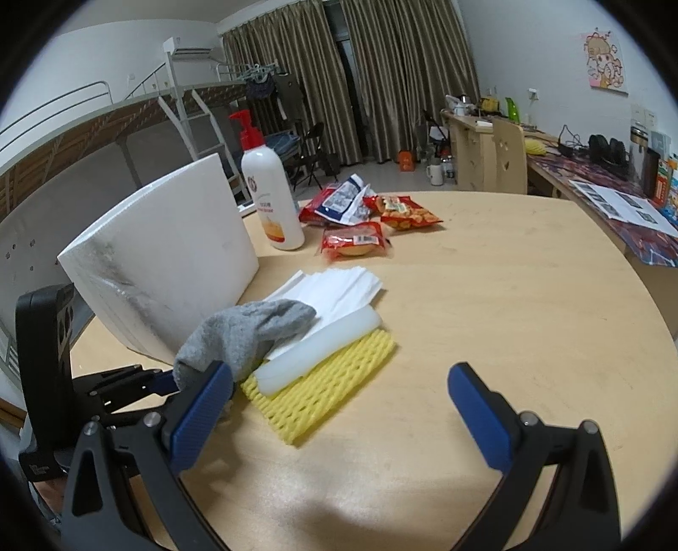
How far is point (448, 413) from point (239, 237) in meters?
0.263

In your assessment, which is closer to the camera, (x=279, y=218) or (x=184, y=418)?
(x=184, y=418)

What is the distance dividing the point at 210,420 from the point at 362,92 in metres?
3.546

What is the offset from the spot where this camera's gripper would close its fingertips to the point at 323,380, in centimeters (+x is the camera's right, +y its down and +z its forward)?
(-1.2, 2.5, 3.7)

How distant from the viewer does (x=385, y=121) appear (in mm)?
2733

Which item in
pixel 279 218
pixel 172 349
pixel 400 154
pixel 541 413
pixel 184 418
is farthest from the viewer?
pixel 400 154

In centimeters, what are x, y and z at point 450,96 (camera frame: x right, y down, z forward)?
(110.4, -192.0, 188.3)

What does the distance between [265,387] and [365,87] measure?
3451 millimetres

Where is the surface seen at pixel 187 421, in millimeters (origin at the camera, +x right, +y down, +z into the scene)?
(-48, 42, 65)

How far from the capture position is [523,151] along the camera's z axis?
0.509 meters

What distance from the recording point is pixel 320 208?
338mm

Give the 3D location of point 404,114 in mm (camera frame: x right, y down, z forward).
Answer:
(796, -2163, 2624)

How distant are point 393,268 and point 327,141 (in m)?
3.469

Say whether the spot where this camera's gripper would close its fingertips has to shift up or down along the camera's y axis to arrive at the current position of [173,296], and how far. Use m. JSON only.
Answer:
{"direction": "up", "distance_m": 0.031}

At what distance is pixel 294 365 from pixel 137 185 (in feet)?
8.886

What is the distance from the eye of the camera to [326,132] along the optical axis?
3.026 m

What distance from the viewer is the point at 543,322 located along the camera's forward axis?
17.2 cm

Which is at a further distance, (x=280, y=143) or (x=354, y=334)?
(x=280, y=143)

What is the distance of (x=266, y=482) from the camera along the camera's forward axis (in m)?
0.127

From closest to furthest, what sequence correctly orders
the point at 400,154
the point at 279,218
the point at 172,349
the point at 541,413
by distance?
1. the point at 541,413
2. the point at 172,349
3. the point at 279,218
4. the point at 400,154

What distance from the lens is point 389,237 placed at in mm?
313

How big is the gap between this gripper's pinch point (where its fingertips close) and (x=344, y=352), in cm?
5.6

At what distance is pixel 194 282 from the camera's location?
0.210m

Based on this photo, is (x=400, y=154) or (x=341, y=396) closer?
(x=341, y=396)

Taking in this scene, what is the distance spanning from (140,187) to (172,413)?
276.5cm

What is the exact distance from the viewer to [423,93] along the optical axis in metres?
2.363

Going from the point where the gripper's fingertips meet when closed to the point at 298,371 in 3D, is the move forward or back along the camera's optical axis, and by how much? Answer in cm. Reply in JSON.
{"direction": "forward", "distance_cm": 4.2}
